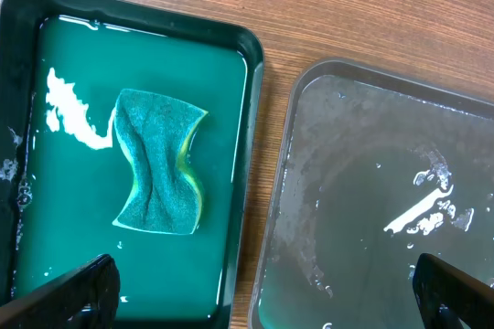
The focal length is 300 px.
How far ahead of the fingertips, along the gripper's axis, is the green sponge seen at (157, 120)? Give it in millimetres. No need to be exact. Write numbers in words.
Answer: One hundred fifty-four millimetres
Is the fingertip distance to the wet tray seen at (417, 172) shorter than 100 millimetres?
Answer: Nope
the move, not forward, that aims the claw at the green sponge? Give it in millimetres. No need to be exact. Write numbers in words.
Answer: Left: eighty-six millimetres and up: two millimetres
